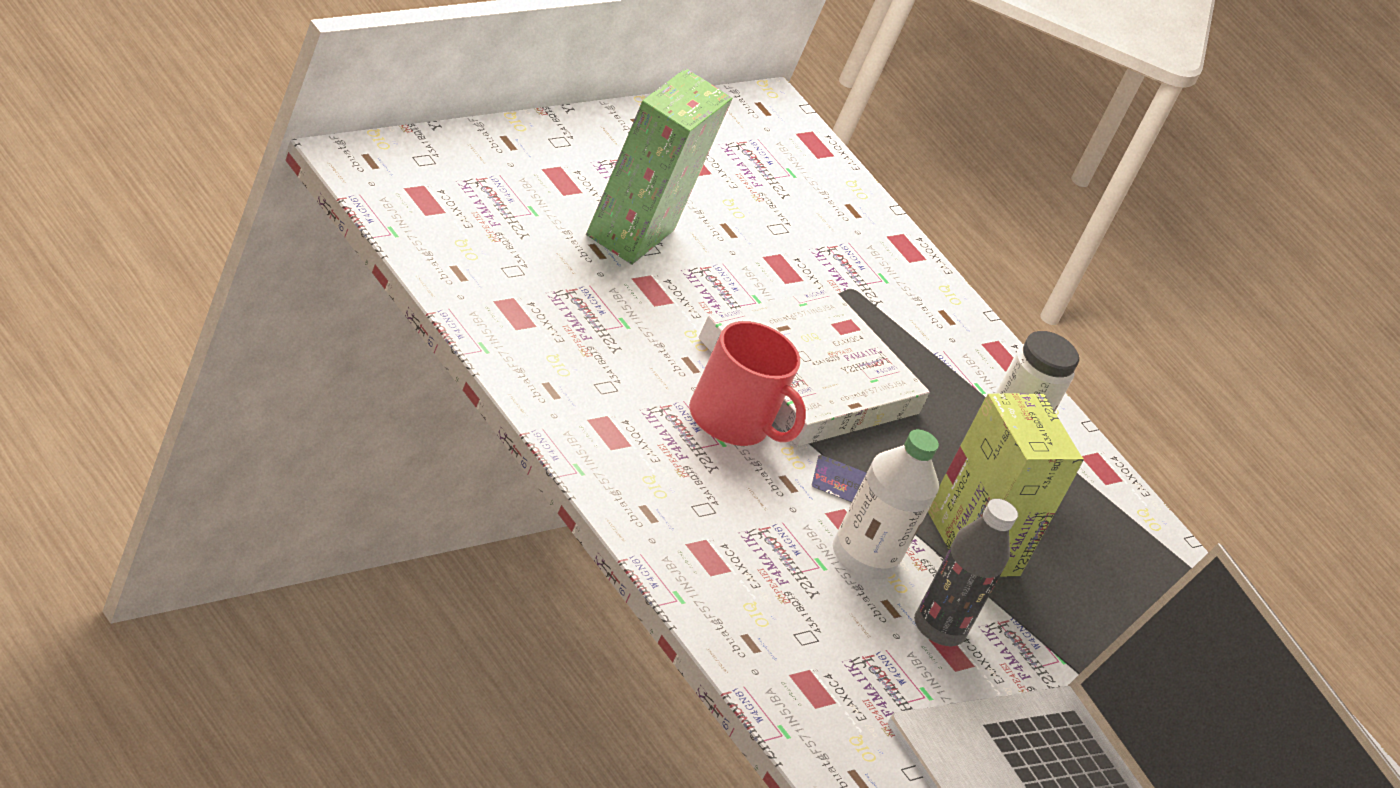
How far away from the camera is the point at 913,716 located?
140.91 inches

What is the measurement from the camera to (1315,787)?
351.2 centimetres

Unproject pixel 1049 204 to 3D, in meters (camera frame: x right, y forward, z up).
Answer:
(0.518, 5.705, 0.281)

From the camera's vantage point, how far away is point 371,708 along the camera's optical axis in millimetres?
4397

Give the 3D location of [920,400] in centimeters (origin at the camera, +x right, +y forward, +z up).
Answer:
(22.6, 393.9, -0.7)

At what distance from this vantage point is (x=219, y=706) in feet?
14.156

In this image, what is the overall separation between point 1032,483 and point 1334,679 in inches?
58.31

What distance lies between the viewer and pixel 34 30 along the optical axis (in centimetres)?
515.2

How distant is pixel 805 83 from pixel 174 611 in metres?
1.678

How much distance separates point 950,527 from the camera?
3.801 m

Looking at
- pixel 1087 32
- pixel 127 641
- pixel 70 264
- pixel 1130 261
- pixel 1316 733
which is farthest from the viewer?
pixel 1130 261

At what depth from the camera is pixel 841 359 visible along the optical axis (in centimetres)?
392.8

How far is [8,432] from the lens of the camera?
453.5 centimetres

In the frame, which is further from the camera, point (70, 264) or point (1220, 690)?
point (70, 264)

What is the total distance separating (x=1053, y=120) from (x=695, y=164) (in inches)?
78.79

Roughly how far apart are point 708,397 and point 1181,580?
0.503 metres

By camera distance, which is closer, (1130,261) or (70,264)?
(70,264)
